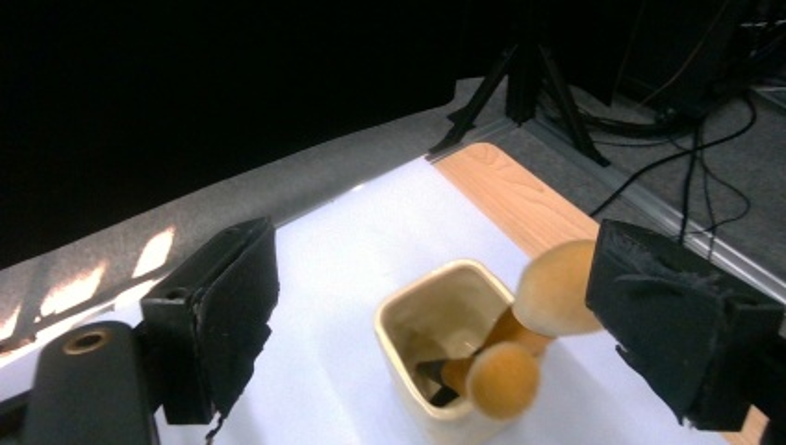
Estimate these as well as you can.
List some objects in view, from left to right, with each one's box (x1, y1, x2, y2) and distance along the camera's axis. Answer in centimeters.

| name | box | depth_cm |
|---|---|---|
| beige plastic cup | [374, 260, 513, 445] | 29.8 |
| black tripod | [428, 0, 610, 167] | 131.5 |
| black cable | [580, 109, 695, 137] | 134.6 |
| black cable | [678, 122, 703, 245] | 120.2 |

